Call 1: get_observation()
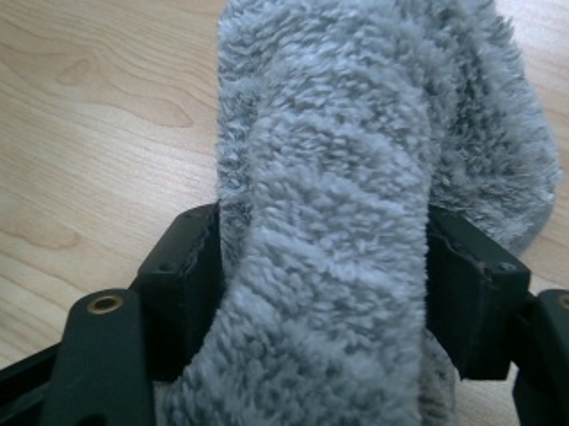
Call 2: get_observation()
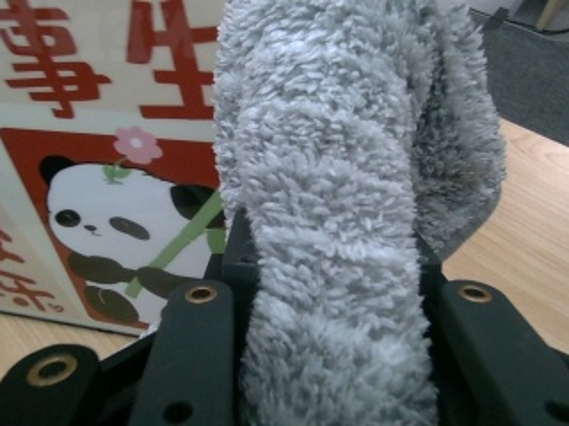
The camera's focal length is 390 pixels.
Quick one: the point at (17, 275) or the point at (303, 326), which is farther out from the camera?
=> the point at (17, 275)
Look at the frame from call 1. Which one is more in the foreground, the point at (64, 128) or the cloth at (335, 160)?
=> the cloth at (335, 160)
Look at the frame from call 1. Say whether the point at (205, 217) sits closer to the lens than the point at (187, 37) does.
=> yes
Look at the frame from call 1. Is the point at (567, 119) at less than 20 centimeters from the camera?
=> yes
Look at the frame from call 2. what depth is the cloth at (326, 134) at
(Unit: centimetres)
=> 7.1 centimeters
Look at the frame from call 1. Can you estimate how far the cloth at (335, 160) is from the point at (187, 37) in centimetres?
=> 12.8 centimeters
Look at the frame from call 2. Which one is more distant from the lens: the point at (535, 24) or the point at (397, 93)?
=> the point at (535, 24)
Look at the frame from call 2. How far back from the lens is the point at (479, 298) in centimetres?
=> 7.2 centimeters
